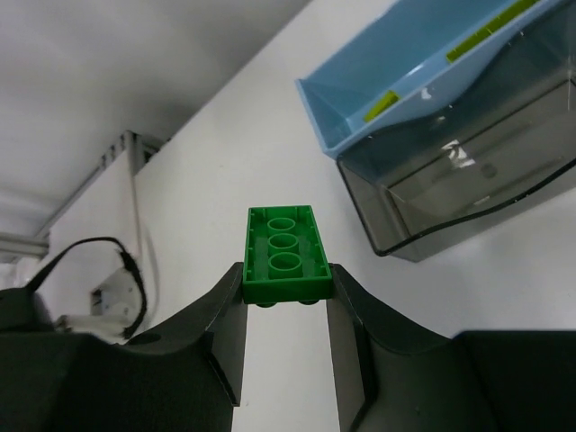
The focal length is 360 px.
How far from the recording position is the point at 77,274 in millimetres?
569

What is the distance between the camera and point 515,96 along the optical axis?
0.245 m

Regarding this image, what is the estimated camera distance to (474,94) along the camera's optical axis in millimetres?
236

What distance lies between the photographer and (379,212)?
26.2cm

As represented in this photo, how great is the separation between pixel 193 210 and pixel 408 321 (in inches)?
15.40

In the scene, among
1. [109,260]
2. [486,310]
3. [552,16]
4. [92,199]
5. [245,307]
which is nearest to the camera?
[245,307]

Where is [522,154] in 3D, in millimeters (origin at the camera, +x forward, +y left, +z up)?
(239, -155, 45)

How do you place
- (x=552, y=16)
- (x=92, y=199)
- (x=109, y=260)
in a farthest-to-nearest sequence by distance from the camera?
(x=92, y=199) > (x=109, y=260) > (x=552, y=16)

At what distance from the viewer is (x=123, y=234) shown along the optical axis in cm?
51.6

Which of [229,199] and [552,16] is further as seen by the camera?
[229,199]

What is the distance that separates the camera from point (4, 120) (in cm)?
53.3

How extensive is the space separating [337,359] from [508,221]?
0.599ft

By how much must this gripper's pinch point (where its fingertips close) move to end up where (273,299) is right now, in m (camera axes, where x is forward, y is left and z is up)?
(-0.022, 0.005, -0.007)

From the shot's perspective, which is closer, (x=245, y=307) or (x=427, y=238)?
(x=245, y=307)

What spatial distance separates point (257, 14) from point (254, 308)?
1.335ft

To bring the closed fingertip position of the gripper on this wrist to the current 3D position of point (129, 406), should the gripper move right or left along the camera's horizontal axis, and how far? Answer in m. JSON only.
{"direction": "left", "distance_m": 0.018}

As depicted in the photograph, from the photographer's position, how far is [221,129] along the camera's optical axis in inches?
17.60

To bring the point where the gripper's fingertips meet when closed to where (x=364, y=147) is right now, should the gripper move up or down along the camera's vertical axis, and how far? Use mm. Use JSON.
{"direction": "up", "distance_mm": 74}

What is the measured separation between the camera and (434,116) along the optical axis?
0.800 ft

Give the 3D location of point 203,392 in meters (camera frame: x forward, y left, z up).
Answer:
(0.068, 0.018, -0.033)

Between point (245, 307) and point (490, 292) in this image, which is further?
point (490, 292)

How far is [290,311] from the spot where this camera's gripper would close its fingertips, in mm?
183

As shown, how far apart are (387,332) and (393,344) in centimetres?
1.1

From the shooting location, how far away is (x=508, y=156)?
0.244 m

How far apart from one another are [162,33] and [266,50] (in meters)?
0.168

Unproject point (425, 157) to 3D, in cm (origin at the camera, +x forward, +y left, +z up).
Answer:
(27.8, -10.3, 5.0)
